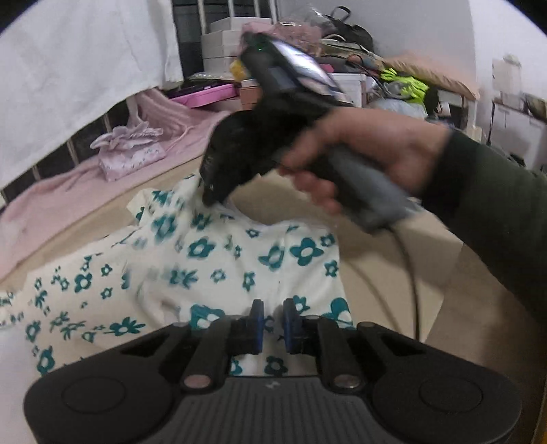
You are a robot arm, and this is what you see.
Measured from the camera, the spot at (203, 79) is 62.4 cm away.
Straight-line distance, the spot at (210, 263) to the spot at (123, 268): 9.8 cm.
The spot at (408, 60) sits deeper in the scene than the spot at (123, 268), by 30.2 cm.
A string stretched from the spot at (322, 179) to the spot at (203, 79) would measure 68.3 cm.
